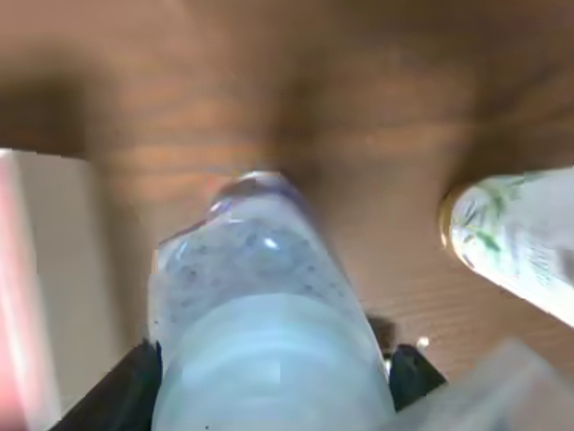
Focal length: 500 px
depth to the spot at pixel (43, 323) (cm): 19.6
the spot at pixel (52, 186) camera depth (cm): 22.6
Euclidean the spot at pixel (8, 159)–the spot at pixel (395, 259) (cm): 20.4
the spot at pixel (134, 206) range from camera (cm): 29.2
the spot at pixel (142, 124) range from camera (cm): 29.1
